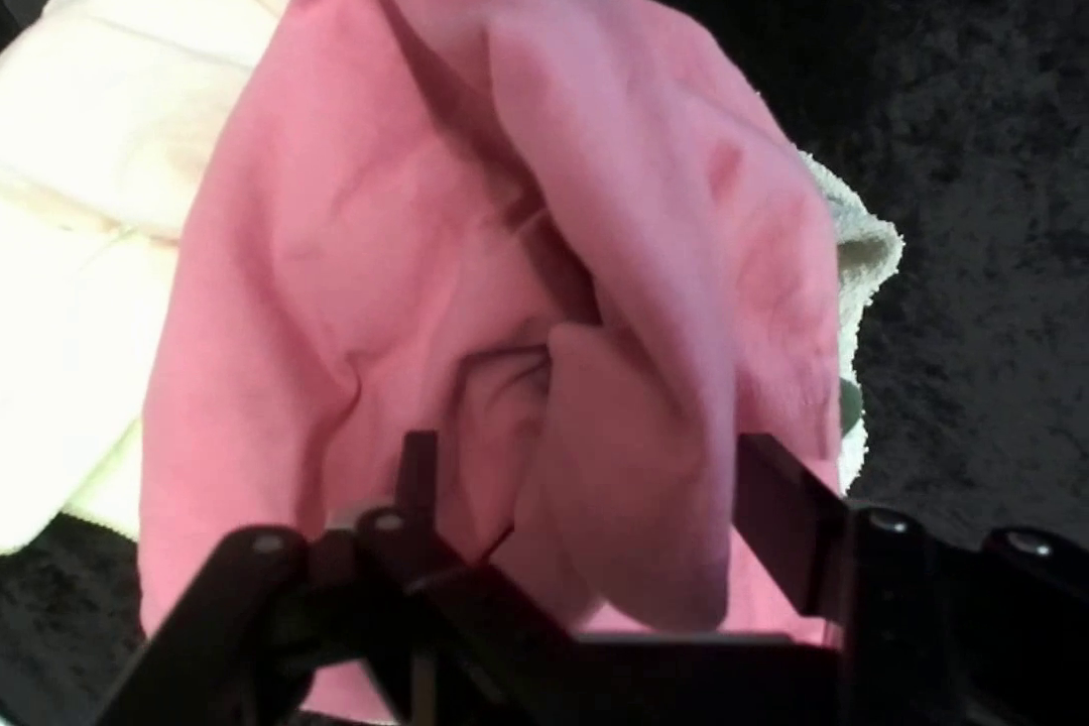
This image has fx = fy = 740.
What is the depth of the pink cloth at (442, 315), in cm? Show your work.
Physical size ~ 16.3 cm
Edge pixels: (169, 311), (836, 322)
Size in the image = sqrt((836 - 169)**2 + (322 - 311)**2) = 667 px
Distance = focal length * physical size / size in the image = 740 * 16.3 / 667 = 18.1 cm
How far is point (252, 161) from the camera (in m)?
0.187
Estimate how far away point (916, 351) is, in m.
0.301
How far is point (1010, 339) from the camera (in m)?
0.301
